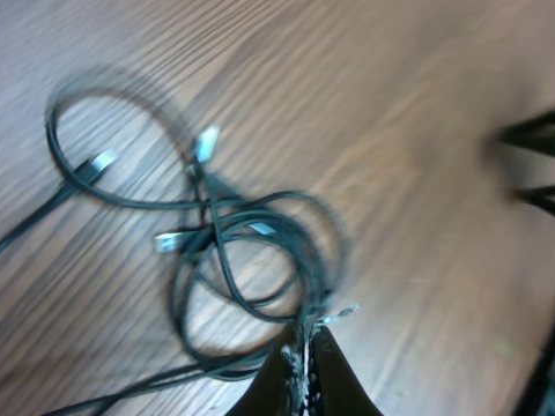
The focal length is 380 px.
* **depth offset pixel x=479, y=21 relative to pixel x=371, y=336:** 7 cm
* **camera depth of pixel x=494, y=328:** 40 cm
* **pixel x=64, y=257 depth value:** 24 cm
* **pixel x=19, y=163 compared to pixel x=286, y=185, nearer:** pixel x=19, y=163
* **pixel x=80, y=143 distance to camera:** 24 cm
